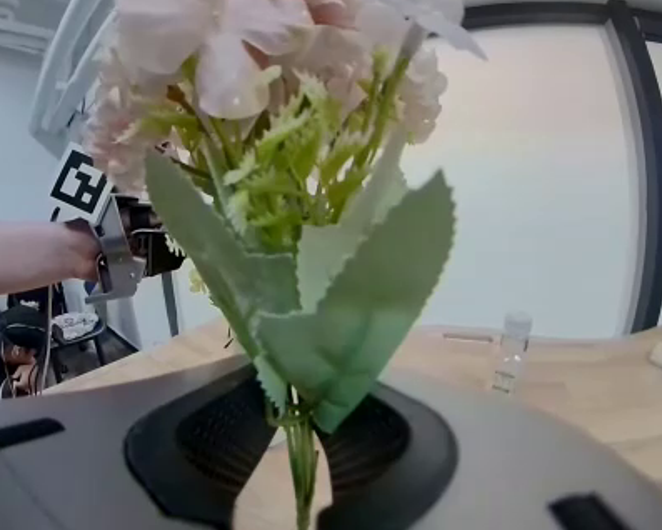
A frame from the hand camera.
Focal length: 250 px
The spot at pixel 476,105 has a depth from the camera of 72.7 cm.
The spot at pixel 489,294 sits 85.5 cm from the camera.
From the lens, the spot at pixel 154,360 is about 51.0 cm away.
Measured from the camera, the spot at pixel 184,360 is 52.1 cm away.
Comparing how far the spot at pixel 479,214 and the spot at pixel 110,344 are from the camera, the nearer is the spot at pixel 479,214.
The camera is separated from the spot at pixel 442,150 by 81.0 cm.
